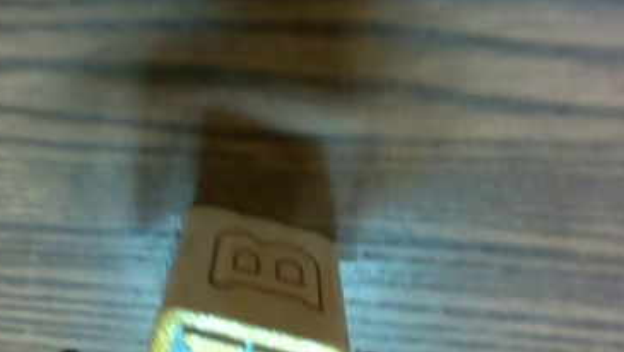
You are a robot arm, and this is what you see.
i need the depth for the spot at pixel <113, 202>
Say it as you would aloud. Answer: One hundred five millimetres
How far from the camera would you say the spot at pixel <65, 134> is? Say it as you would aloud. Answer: Ninety-eight millimetres
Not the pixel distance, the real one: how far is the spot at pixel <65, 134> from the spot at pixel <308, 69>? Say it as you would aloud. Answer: Forty-six millimetres
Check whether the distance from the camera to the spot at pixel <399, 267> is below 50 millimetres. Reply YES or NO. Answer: NO
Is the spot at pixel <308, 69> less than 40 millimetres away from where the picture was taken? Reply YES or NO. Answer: NO
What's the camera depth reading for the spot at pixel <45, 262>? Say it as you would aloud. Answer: One hundred twelve millimetres
